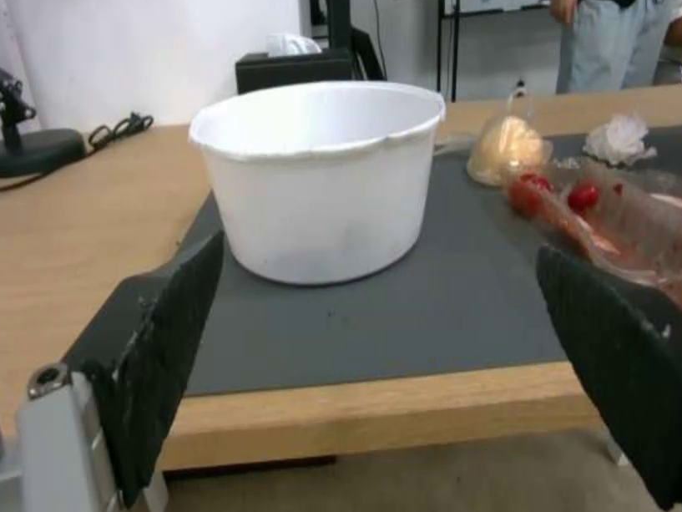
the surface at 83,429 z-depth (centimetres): 6.8
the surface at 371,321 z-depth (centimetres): 29.4
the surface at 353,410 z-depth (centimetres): 24.4
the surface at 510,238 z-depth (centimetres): 36.7
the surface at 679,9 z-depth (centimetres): 163.0
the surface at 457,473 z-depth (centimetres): 114.3
